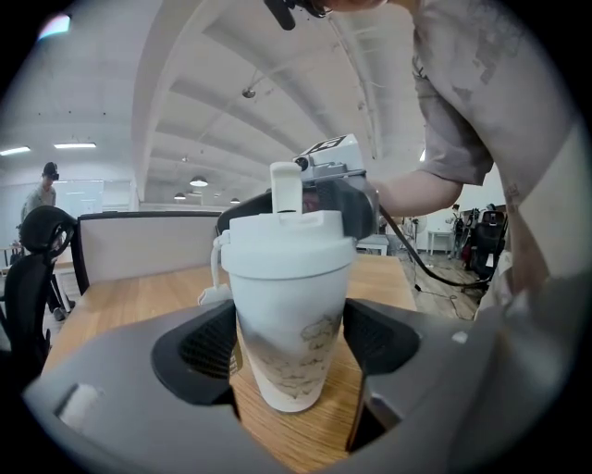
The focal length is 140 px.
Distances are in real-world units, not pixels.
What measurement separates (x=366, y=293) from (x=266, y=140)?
5.189 meters

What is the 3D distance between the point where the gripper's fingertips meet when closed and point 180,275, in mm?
583

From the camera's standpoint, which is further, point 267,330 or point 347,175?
point 347,175

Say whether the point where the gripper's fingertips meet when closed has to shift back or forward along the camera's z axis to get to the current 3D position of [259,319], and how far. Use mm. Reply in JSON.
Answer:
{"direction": "back", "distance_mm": 52}

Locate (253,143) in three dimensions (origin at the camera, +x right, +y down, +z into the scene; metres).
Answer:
(-1.355, -3.209, 4.189)

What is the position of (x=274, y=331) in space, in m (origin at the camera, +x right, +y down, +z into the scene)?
(-0.009, 0.045, 0.057)

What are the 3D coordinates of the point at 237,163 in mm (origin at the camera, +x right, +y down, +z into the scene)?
(-2381, -3095, 5308)

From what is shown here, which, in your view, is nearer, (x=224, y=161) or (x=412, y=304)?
(x=412, y=304)

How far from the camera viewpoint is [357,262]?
675mm

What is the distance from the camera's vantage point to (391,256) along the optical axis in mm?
737

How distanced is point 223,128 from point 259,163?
97.54 inches

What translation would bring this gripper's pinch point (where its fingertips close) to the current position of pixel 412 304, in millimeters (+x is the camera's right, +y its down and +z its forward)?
(288, 117, 155)

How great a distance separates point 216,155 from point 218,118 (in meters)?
1.922

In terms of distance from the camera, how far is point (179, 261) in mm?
531

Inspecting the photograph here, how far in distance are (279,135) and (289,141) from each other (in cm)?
47.2

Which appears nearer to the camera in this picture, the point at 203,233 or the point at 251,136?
the point at 203,233

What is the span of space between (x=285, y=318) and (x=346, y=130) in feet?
16.788

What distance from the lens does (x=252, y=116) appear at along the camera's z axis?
9.808 ft

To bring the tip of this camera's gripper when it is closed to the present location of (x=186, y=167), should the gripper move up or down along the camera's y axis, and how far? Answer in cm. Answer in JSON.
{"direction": "up", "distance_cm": 287.6}

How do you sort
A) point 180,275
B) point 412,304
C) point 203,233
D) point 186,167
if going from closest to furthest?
point 412,304 < point 180,275 < point 203,233 < point 186,167

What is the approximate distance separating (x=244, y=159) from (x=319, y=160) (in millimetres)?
6143

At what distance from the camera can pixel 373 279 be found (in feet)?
1.472

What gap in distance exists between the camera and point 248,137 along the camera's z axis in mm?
3834

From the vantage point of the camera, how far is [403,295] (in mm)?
310

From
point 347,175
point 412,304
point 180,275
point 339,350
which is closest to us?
point 347,175

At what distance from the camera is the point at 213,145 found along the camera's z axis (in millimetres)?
3867

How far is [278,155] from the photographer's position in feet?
17.105
